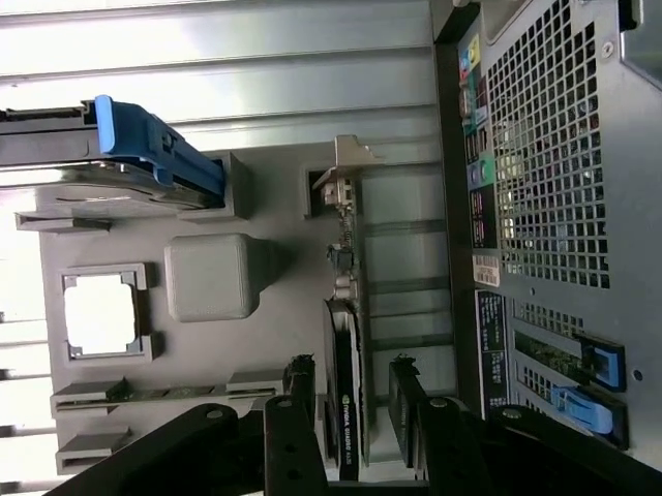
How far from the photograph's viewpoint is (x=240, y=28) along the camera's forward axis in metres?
0.277

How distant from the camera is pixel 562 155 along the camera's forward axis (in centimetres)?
16.1

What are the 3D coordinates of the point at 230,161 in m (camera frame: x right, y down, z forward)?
(-0.057, -0.053, 0.234)

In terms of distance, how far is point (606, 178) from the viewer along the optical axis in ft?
0.447

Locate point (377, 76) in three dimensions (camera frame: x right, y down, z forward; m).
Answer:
(0.032, -0.120, 0.277)

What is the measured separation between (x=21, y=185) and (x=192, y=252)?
59mm

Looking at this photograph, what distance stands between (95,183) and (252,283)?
0.062 m

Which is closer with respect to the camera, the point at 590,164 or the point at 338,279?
the point at 590,164

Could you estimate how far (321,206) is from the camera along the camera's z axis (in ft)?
0.819

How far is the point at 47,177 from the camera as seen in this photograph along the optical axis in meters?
0.128

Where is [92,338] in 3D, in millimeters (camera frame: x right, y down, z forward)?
(-152, 55, 259)

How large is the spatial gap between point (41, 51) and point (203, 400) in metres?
0.263

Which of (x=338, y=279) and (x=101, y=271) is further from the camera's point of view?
(x=101, y=271)

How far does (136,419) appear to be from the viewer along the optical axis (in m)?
0.274

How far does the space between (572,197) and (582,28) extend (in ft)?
0.196

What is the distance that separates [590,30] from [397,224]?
157mm

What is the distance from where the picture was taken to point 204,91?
278 mm

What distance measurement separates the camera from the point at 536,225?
185mm

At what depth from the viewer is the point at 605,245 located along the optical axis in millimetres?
144

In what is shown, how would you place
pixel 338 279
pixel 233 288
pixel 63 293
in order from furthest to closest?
1. pixel 63 293
2. pixel 338 279
3. pixel 233 288

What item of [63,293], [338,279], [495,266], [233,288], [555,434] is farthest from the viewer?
[63,293]

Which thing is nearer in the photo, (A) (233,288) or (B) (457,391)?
(A) (233,288)

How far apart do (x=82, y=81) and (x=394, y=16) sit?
0.721 feet
